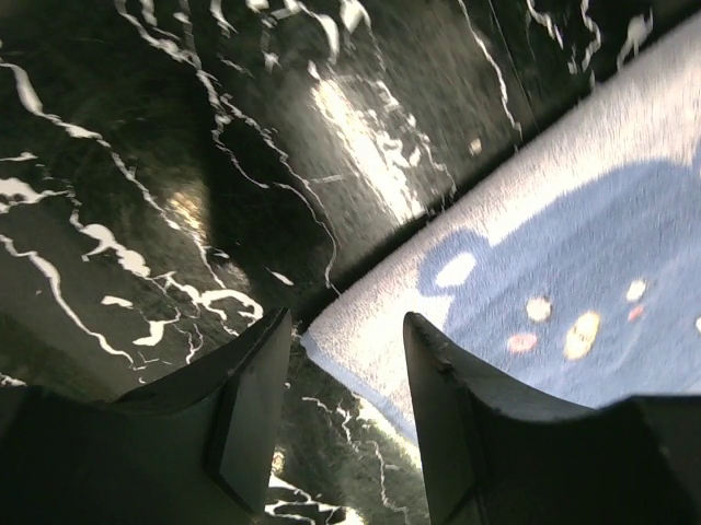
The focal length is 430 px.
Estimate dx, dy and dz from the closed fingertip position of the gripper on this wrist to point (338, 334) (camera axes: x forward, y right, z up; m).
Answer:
(0.038, -0.004, -0.010)

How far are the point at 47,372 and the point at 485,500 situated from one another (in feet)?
0.631

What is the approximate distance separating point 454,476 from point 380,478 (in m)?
0.201

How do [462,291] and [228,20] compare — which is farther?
[462,291]

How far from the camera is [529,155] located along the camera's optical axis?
0.182 meters

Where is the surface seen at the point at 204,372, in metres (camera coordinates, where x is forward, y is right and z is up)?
(0.087, -0.030, -0.022)

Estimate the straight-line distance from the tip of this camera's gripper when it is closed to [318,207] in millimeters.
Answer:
55

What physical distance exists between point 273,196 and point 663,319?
0.759ft

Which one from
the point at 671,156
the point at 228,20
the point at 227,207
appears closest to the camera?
the point at 228,20

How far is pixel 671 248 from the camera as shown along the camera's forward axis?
223mm

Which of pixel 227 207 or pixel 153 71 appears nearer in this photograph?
pixel 153 71

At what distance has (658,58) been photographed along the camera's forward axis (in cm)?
18.0

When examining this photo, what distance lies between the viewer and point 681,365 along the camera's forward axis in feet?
0.870

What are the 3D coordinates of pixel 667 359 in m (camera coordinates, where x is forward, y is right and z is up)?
(0.259, 0.194, -0.057)

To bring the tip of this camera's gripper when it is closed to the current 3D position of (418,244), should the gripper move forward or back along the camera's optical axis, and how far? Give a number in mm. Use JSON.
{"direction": "forward", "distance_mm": 37}

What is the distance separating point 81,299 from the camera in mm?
173

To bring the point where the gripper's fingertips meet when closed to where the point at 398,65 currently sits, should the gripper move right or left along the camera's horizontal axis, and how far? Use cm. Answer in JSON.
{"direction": "right", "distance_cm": 2.0}

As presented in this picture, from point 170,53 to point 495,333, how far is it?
0.614 feet

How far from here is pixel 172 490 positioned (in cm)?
6.1

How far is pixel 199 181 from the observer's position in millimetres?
165

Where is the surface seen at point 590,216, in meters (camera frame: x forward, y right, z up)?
(0.202, 0.114, 0.024)

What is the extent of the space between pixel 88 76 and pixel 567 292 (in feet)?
0.743

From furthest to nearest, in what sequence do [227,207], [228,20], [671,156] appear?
[671,156] → [227,207] → [228,20]

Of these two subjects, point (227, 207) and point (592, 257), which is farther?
point (592, 257)

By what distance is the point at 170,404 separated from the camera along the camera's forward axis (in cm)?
6.6

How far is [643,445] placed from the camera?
0.033 meters

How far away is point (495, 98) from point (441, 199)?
0.154ft
